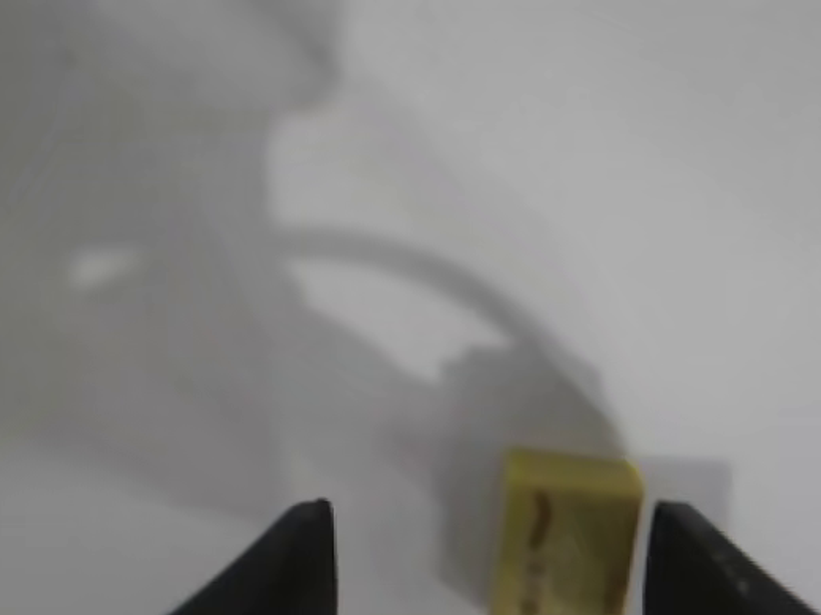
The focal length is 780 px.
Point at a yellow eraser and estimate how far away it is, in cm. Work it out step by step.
Position in the image: (571, 513)
Opposite edges: (499, 554), (629, 569)
Size in pixels = √((629 - 499)² + (569 - 554)²) = 131 px
Actual size ≈ 2.0 cm
Distance from the camera = focal length · actual size / size in pixels = 780 · 2.0 / 131 = 11.9 cm
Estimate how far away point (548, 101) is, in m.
0.114
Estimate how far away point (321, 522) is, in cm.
11.1
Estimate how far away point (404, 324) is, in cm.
12.3
